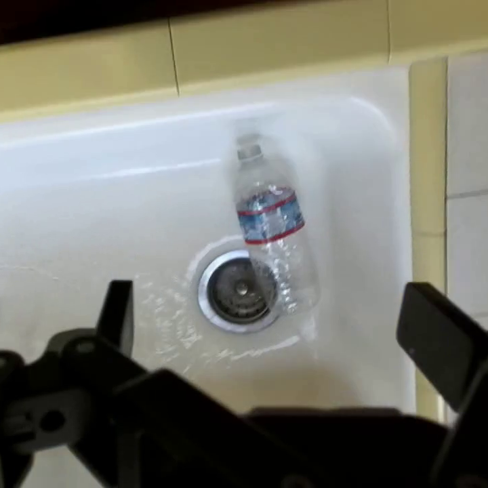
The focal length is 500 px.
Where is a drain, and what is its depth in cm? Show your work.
Pixel: (234, 297)
Edges: (234, 250), (238, 333)
Span in pixels = √((238 − 234)² + (333 − 250)²) = 83 px
Actual span ≈ 10.8 cm
Distance = focal length × actual span / span in pixels = 500 × 10.8 / 83 = 65.1 cm
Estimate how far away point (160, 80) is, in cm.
37.7
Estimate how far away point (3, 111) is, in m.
0.386
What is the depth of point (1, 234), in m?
0.599
